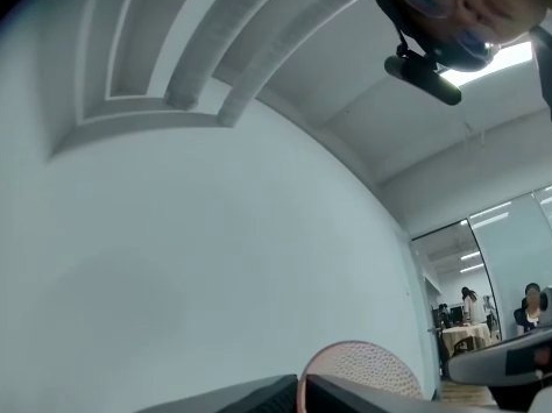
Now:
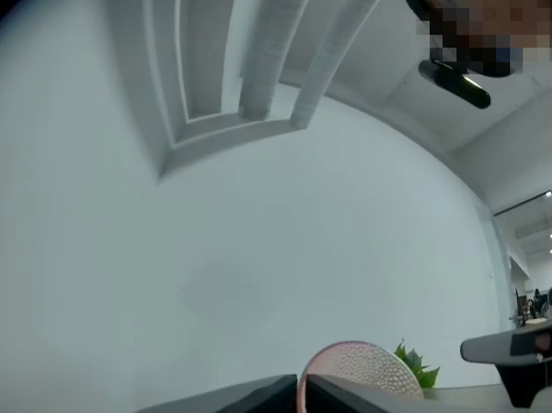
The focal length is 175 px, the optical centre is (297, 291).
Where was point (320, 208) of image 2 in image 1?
[226, 213]
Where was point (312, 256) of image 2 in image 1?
[207, 270]
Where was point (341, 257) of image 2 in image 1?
[246, 273]
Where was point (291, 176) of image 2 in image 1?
[198, 172]
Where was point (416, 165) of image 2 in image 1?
[342, 187]
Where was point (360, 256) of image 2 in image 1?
[270, 272]
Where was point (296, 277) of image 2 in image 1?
[181, 296]
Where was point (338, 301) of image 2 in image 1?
[239, 328]
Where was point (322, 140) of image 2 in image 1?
[246, 142]
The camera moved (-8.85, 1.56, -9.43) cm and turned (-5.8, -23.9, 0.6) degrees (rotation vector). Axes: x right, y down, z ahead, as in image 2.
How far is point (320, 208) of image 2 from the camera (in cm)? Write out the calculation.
Same point in image 1: (226, 213)
Lens distortion: too large to triangulate
Depth ≈ 57.7 cm
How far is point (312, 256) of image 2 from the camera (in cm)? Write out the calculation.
Same point in image 1: (207, 270)
Lens distortion: too large to triangulate
Depth ≈ 53.7 cm
